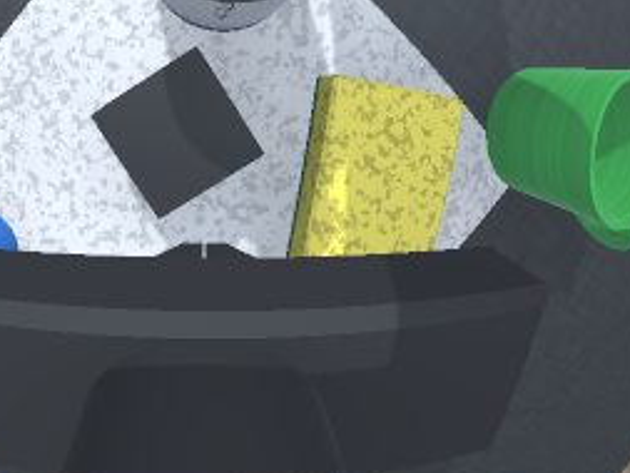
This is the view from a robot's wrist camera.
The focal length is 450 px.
Please determine whether the block located at [178, 133] is closer to the camera than the mug located at [561, 138]. Reply YES or NO.

YES

Of the spot at pixel [200, 140] and the sponge located at [374, 168], which has the smaller depth?

the spot at pixel [200, 140]

The spot at pixel [491, 130] nearer to the lens than the spot at pixel [277, 53]? Reply YES or NO.

NO

Estimate the camera's range to the spot at pixel [275, 73].

~20.0 cm

depth of the spot at pixel [307, 192]

~20.4 cm

